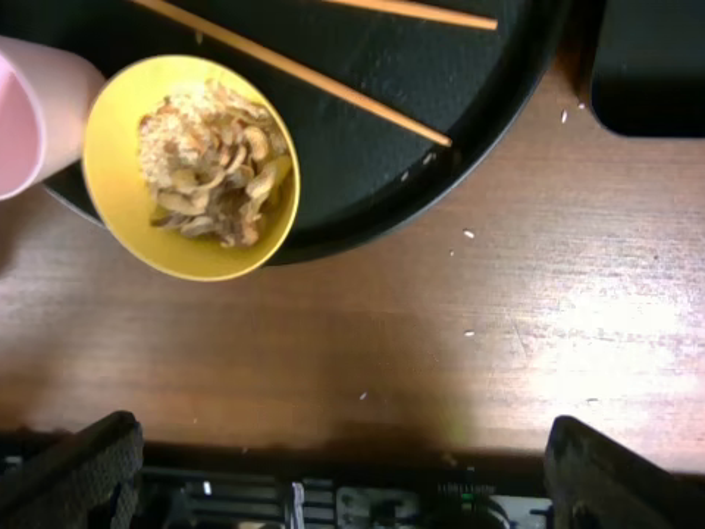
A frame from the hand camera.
Estimate the camera's range to the surface at column 676, row 240.
A. 60 cm B. 29 cm

B

Camera distance of the surface at column 329, row 450?
A. 58 cm B. 88 cm C. 39 cm D. 133 cm

C

Depth to the surface at column 80, row 131, please.
A. 37 cm B. 17 cm C. 25 cm

C

Distance from camera: which is greater, the surface at column 303, row 225 or the surface at column 501, row 37?
A. the surface at column 303, row 225 B. the surface at column 501, row 37

A

Say the depth of the surface at column 677, row 390.
A. 33 cm B. 24 cm

A

Does the surface at column 517, row 203 fall at a range of less than 20 cm from the camera?
A. No B. Yes

A

What is the distance between the surface at column 676, row 240 and the surface at column 677, row 390, measured point to point?
A. 26 cm B. 17 cm C. 39 cm D. 11 cm

D

Next, the distance between the surface at column 80, row 131 and the surface at column 303, row 225.
A. 6 cm B. 14 cm

B

